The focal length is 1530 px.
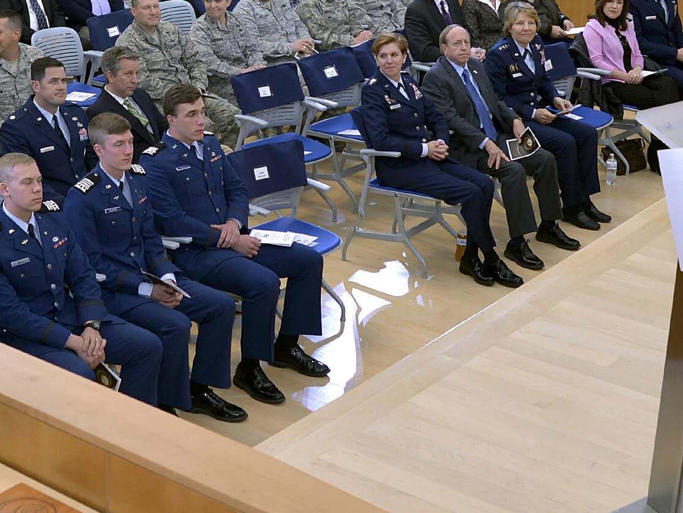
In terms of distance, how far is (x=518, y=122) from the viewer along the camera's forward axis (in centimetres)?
768

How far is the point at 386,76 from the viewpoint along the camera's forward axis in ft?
23.5

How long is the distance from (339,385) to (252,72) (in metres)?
2.15

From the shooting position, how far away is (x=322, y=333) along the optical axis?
20.7ft

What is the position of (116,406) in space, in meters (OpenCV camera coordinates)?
(-0.39, 0.26, 2.67)

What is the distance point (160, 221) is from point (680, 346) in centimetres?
290

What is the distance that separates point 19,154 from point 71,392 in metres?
2.54

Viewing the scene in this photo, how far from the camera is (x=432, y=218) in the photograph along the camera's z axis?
7.54m

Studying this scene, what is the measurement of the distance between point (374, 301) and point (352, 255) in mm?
572

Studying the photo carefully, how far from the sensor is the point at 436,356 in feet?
16.8

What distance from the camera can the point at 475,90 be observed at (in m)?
7.54

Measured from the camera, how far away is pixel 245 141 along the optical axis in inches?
303

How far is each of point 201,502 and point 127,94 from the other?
4233mm

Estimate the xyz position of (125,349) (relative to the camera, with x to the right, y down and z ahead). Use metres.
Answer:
(-0.74, 0.32, 5.21)

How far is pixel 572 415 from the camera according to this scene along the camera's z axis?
15.4ft

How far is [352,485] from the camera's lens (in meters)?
4.24

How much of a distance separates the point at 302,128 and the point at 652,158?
2152mm

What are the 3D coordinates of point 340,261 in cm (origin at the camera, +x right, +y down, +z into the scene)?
(-1, 2, 727)
